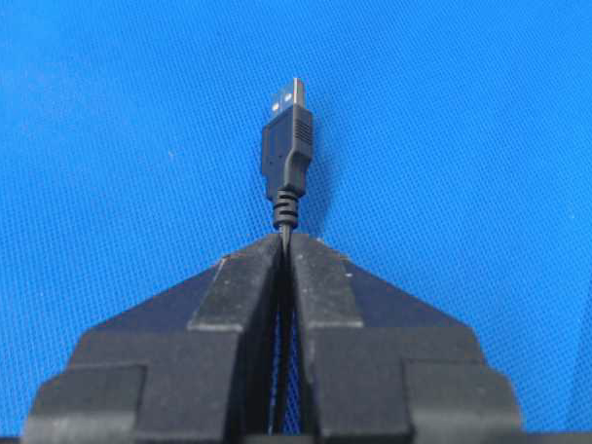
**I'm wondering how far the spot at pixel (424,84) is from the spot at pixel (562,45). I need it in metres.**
0.052 m.

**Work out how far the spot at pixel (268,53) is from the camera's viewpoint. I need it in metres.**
0.202 m.

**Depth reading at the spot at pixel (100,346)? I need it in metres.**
0.076 m.

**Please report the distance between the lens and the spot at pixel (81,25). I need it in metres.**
0.203 m.

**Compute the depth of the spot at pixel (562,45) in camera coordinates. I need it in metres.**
0.211 m.

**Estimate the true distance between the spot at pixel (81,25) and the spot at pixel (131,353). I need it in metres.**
0.159 m.

